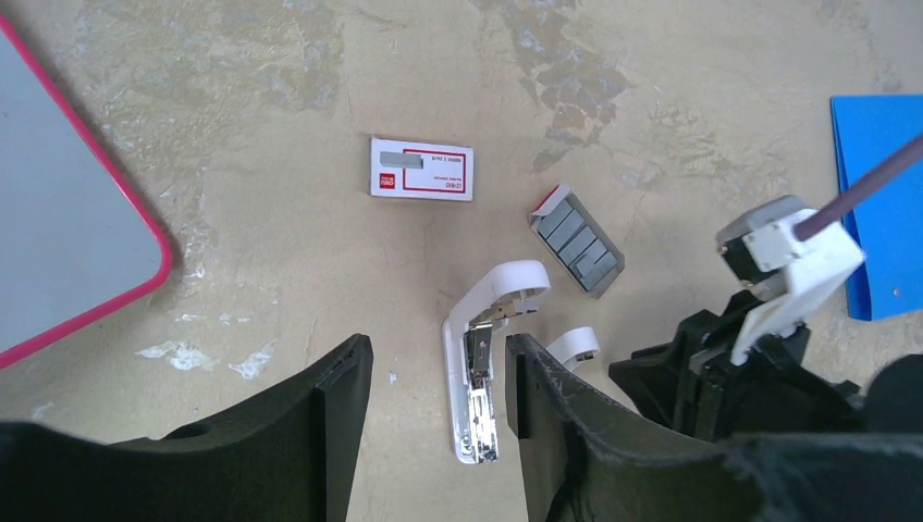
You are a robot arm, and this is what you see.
Query: Tell me how far into the scene the red-and-white box at [425, 171] sits, measured from the camera. Answer in cm. Just the number.
Result: 31
Query: Does the red-and-white box at [425, 171] stretch wider than 2 cm? (Y/N)
Result: Y
Query: Need to know how long the red-and-white box at [425, 171] is before moving on. Answer in cm. Just the number.
Result: 7
